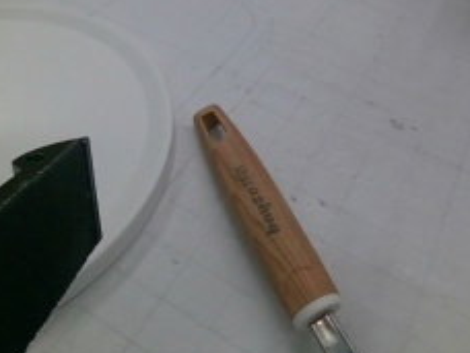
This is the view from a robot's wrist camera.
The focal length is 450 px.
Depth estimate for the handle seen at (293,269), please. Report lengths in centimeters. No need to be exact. In camera coordinates, the handle seen at (293,269) has a depth of 17 centimeters.
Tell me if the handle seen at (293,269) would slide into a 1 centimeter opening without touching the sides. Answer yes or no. No
